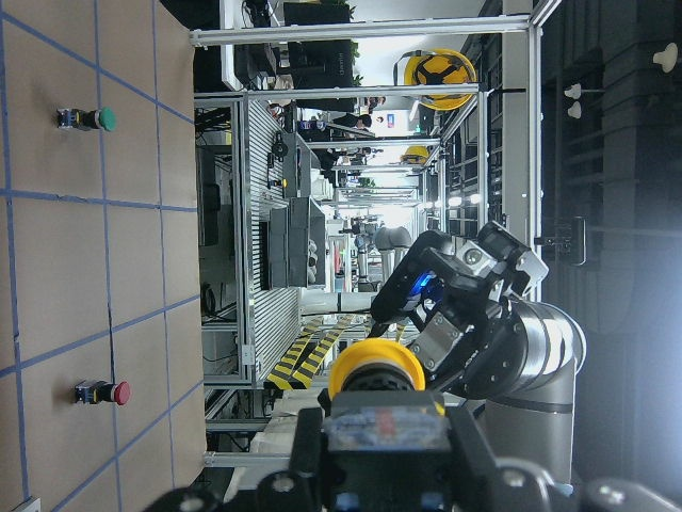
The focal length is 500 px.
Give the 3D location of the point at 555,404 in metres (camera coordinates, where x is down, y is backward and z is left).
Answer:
(0.125, -0.416, -0.172)

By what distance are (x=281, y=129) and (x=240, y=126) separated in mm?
626

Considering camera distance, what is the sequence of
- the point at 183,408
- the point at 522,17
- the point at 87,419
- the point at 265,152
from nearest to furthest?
1. the point at 87,419
2. the point at 183,408
3. the point at 522,17
4. the point at 265,152

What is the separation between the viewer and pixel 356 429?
137 mm

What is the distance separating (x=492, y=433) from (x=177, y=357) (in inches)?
34.28

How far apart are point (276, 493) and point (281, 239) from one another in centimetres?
196.2

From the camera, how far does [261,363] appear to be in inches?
68.93

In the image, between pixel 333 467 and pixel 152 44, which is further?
pixel 152 44

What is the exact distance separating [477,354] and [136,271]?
2.761 feet

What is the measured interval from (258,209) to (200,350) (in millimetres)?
763

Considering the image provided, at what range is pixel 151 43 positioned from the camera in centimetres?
108.0

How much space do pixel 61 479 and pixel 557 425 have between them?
69.4 cm

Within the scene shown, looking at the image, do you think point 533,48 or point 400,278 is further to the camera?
point 533,48

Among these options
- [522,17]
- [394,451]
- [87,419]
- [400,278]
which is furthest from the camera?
[522,17]

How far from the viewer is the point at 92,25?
2.812 feet

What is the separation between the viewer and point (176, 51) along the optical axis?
3.967 ft

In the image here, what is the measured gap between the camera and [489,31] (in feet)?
4.302

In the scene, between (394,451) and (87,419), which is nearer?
(394,451)

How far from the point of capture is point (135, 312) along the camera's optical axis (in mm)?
962

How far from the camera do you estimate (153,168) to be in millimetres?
1069

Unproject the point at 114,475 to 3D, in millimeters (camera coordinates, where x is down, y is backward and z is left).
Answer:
(379, -857, 406)

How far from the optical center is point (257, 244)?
1.868 m

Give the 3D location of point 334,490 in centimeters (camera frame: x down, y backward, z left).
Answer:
(6.2, -13.0, 0.4)
